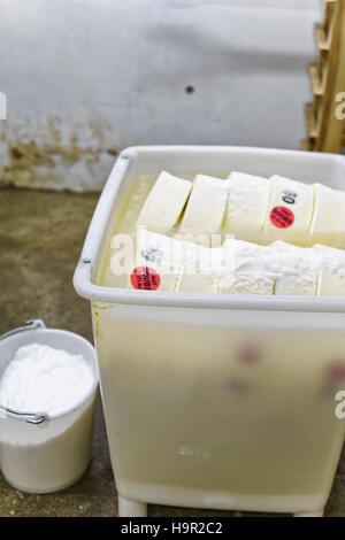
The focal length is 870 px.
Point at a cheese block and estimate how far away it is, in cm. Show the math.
Pixel: (289, 210)
Opposite edges: (288, 240), (290, 179)
Apparent size = sqrt((290 - 288)**2 + (240 - 179)**2) = 61 px
Actual size ~ 17.0 cm
Distance from the camera = focal length * actual size / apparent size = 870 * 17.0 / 61 = 242.5 cm
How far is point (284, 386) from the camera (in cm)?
215.8
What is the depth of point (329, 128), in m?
2.967
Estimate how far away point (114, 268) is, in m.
2.237
